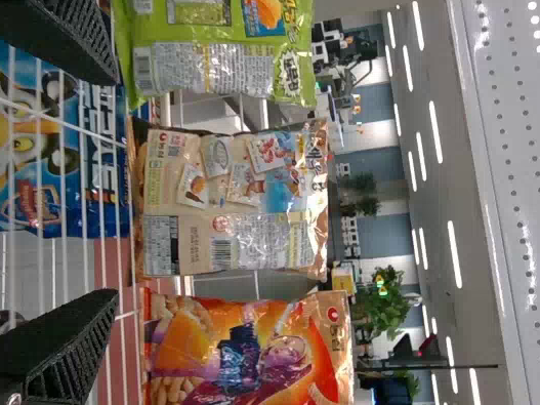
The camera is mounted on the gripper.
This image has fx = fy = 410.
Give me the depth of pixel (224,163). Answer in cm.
39.8 centimetres

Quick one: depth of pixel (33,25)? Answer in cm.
12.1 centimetres

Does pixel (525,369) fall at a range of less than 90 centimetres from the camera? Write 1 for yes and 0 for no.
1

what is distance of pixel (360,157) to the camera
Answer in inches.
295.5 inches

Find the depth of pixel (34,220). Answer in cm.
42.7 centimetres

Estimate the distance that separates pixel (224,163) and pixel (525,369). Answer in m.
0.345 metres

